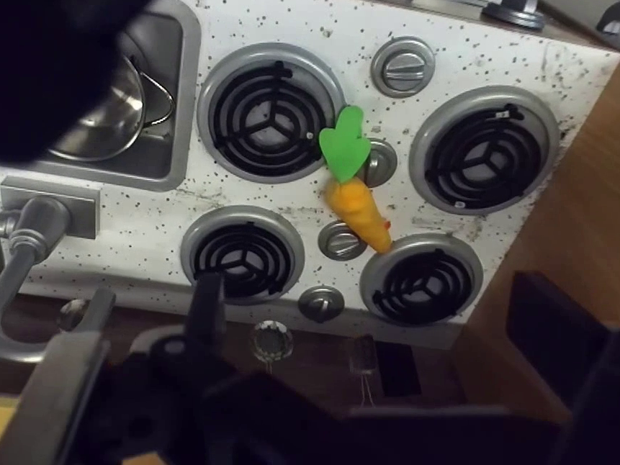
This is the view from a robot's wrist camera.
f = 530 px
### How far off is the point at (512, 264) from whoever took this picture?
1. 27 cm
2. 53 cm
2

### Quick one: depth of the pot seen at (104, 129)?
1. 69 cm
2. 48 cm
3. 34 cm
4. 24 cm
2

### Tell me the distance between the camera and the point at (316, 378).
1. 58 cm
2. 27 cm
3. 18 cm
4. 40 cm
1

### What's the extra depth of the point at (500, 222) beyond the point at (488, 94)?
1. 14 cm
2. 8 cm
2

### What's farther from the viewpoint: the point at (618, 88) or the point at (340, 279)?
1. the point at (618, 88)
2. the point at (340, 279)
2

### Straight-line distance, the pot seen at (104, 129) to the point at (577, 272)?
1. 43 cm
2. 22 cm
1

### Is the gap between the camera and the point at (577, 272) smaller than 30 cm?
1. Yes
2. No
2

